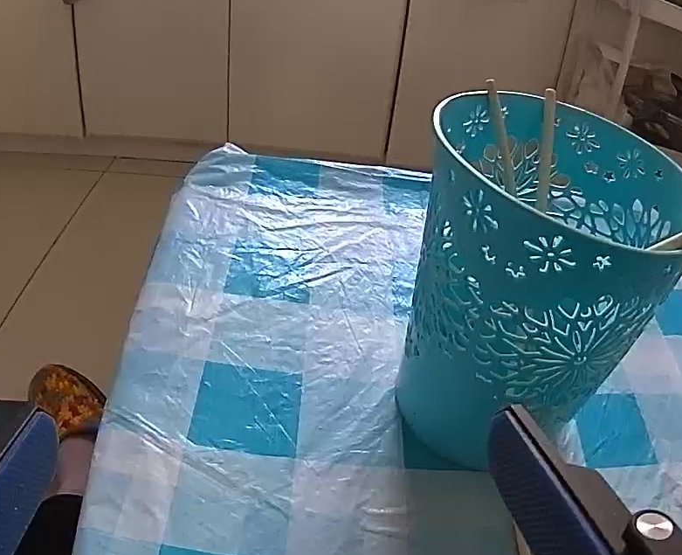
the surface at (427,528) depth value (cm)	23.6
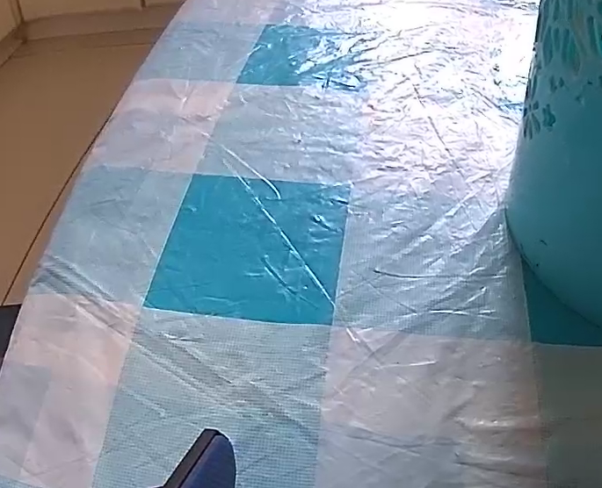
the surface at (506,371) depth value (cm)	13.2
